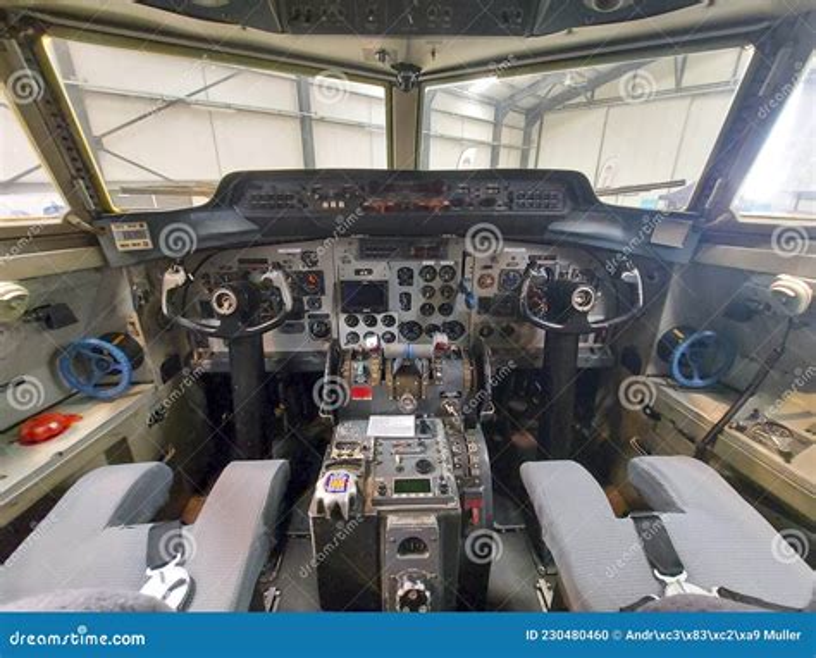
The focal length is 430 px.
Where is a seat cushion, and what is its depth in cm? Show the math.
Pixel: (587, 538)
Edges: (539, 462), (627, 603)
Size in the image = √((627 - 539)² + (603 - 462)²) = 166 px
Physical size ≈ 27.8 cm
Distance = focal length × physical size / size in the image = 430 × 27.8 / 166 = 72.0 cm
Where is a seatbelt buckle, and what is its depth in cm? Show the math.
Pixel: (680, 584)
Edges: (655, 576), (717, 595)
Size in the image = √((717 - 655)² + (595 - 576)²) = 65 px
Physical size ≈ 10.5 cm
Distance = focal length × physical size / size in the image = 430 × 10.5 / 65 = 69.5 cm
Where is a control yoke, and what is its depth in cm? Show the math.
Pixel: (565, 336)
Edges: (543, 455), (582, 281)
Size in the image = √((582 - 543)² + (455 - 281)²) = 178 px
Physical size ≈ 48.0 cm
Distance = focal length × physical size / size in the image = 430 × 48.0 / 178 = 116.0 cm
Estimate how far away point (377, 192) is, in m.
1.201
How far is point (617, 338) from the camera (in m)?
1.386
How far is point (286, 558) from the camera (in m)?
1.142
